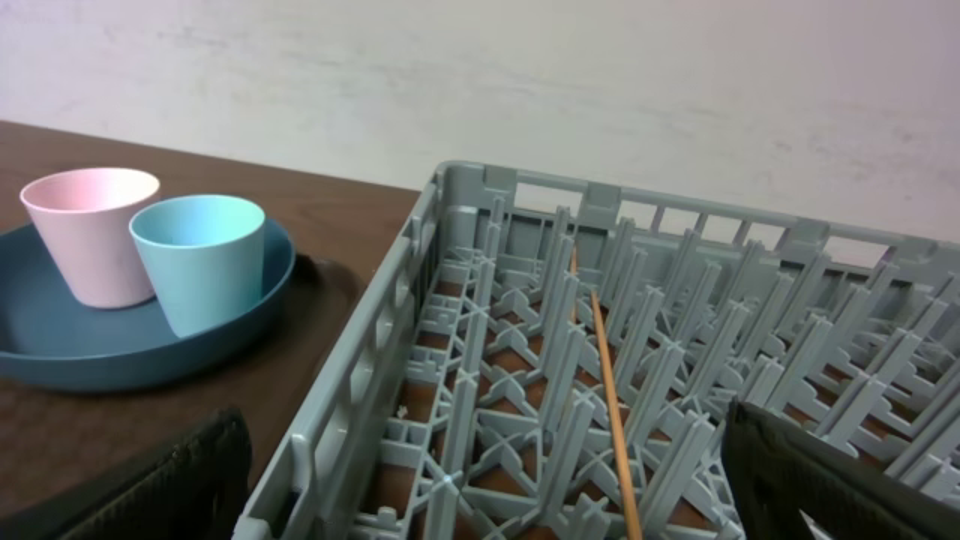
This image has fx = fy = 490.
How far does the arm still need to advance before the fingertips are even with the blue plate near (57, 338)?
Approx. 19.6 centimetres
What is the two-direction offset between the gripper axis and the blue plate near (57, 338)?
27.7 centimetres to the left, 10.3 centimetres down
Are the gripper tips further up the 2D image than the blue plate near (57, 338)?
No
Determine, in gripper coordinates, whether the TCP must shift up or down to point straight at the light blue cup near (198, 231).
Down
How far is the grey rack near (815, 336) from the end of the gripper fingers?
Approx. 31.1 centimetres
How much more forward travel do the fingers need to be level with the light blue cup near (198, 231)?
Approx. 24.3 centimetres
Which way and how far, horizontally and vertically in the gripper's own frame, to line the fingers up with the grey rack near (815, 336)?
21.9 centimetres to the right, 10.0 centimetres down
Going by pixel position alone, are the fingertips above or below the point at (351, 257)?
Below
